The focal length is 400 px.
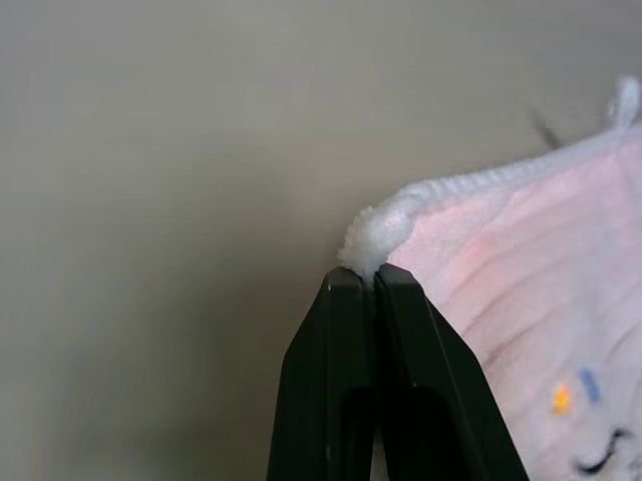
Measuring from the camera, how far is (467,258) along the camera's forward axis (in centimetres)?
11.6

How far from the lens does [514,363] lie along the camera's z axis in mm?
108

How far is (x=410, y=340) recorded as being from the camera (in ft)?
0.213

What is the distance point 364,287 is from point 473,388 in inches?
1.16

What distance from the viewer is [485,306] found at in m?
0.113

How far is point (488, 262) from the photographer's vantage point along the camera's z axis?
0.120 m

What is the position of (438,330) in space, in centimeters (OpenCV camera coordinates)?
(2.0, 1.5, 6.8)

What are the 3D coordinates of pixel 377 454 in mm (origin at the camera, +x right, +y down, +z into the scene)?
(10, 39, 71)

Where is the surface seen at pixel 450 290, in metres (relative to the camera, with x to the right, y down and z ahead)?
(0.036, 0.013, 0.108)

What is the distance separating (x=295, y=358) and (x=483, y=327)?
0.222 ft

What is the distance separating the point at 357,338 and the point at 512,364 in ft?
0.213

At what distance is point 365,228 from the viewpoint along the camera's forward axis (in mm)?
93

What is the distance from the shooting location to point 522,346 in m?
0.112

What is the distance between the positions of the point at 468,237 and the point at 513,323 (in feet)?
0.091

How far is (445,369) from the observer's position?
0.061 m

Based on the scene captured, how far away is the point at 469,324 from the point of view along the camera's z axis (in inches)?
4.27

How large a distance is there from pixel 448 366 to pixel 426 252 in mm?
50
